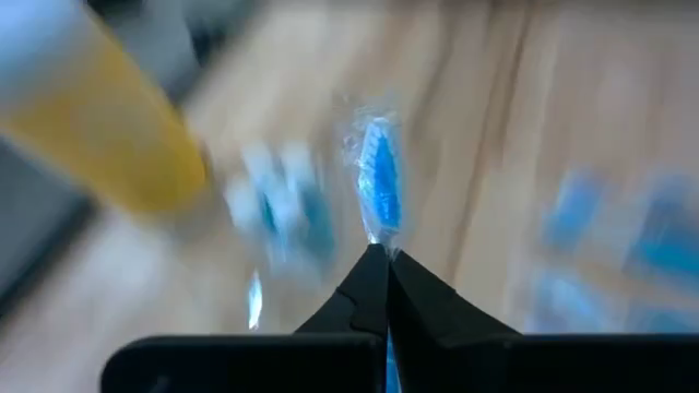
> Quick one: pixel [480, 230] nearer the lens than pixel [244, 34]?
Yep.
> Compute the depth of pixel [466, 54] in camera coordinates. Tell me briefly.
I'd say 17.0 inches.
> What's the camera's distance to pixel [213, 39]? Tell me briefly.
20.7 inches.
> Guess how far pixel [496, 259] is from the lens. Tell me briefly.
11.4 inches or so.
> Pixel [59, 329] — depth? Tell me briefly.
Maybe 13.2 inches.
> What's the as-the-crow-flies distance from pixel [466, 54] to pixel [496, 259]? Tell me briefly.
About 10.6 inches apart.
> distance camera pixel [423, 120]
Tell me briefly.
About 15.2 inches from the camera.
